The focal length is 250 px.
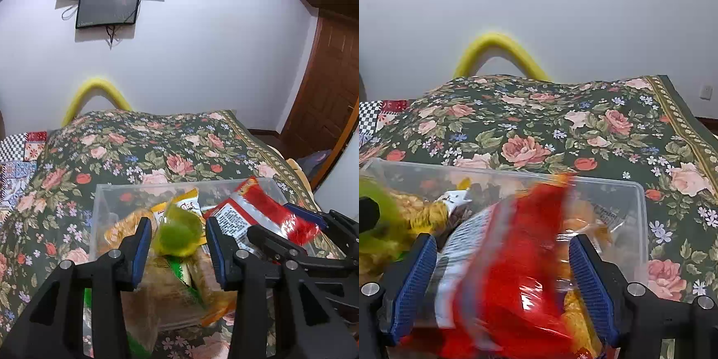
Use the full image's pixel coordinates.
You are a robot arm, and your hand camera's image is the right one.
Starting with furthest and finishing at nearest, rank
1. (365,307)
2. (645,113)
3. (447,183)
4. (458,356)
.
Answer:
(645,113) > (447,183) > (458,356) > (365,307)

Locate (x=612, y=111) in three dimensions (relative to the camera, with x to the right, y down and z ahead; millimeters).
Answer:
(124, -111, 399)

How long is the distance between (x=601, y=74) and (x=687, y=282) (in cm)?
127.8

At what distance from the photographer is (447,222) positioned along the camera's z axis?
0.556 feet

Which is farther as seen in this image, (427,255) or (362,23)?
(362,23)

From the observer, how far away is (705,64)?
113.8 cm

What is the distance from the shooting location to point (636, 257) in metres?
0.137

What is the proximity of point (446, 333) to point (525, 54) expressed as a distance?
1.307 metres

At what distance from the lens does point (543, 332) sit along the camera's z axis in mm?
90

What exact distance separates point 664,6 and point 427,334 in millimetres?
1464

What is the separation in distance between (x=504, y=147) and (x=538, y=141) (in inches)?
2.01

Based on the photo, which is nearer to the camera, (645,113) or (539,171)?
(539,171)

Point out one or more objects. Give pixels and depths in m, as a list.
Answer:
- red snack bag [521,275]: 0.096 m

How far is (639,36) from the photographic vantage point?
1.092 metres

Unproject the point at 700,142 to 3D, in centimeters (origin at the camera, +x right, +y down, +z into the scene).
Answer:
(24.0, -5.3, 31.6)

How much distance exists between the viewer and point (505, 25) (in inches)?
42.94

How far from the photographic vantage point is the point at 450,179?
208 mm

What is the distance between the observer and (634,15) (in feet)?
3.343
